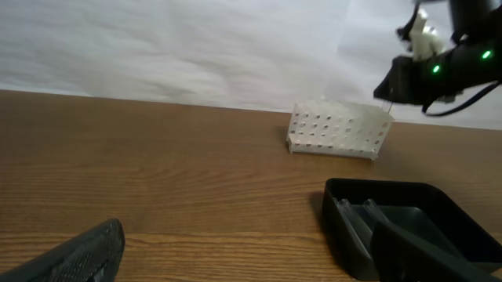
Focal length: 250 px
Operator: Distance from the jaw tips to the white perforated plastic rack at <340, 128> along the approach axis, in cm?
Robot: Around 37.6 cm
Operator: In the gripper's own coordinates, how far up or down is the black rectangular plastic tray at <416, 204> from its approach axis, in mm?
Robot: 184 mm down
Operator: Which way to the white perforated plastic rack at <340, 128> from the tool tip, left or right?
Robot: Right
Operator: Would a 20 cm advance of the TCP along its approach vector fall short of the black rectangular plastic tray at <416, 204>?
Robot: Yes
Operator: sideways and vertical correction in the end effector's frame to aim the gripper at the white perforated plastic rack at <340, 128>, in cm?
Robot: 16.9 cm to the right and 11.7 cm down
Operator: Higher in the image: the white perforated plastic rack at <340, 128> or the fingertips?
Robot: The white perforated plastic rack at <340, 128>
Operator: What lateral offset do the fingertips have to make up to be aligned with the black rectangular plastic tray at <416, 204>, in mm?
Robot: 254 mm to the right
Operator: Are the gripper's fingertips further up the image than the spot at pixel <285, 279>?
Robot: Yes
